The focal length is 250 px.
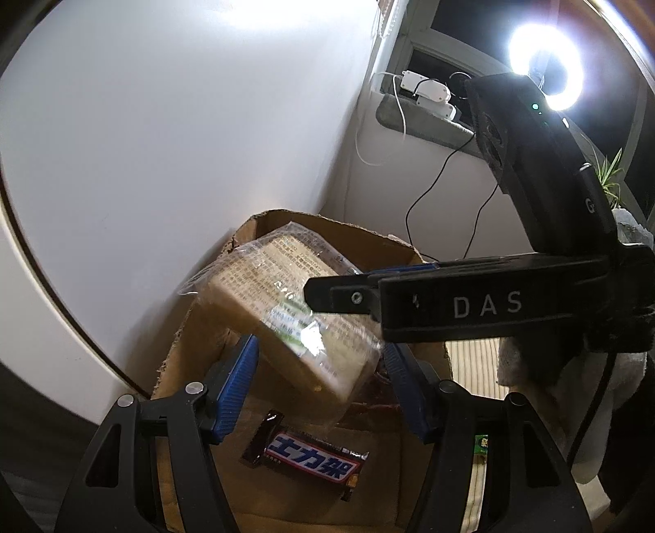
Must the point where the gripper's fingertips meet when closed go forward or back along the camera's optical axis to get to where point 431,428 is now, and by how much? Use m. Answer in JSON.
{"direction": "back", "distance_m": 0.072}

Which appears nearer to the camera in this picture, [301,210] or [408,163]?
[301,210]

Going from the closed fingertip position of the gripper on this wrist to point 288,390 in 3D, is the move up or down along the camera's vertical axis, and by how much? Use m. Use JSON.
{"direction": "down", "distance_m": 0.054}

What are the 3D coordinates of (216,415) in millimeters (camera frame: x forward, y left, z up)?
(65, 34, -45)

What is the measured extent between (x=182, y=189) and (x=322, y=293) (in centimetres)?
10.7

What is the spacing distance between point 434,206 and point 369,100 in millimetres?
300

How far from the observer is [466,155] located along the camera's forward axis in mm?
470

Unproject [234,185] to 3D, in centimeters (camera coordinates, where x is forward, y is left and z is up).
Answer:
(19.2, 7.4, 7.2)

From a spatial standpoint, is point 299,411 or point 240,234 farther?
point 240,234

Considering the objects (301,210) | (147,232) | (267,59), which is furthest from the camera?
(301,210)

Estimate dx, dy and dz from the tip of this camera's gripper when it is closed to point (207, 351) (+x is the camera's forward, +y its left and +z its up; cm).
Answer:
(2.5, 8.0, -2.0)

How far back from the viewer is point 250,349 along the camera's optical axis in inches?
4.16

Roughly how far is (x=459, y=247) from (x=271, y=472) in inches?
26.38

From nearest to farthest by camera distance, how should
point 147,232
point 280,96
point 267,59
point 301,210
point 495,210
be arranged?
point 147,232 → point 267,59 → point 280,96 → point 301,210 → point 495,210

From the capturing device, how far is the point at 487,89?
0.206 feet

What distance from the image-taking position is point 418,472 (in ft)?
0.408

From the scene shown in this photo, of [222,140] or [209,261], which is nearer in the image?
[222,140]

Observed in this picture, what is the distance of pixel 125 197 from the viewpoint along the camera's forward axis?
9.0cm

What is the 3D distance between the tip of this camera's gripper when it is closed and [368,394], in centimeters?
8.6

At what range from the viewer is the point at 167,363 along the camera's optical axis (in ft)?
0.360

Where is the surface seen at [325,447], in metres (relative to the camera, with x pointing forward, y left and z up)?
(0.130, -0.002, -0.109)

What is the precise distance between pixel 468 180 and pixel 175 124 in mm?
599

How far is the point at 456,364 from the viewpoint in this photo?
0.229 m

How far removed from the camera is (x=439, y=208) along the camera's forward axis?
1.845ft

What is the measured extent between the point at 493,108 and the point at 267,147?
0.659 ft

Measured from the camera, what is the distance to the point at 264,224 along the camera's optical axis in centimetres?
23.7

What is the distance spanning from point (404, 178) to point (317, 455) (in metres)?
0.574
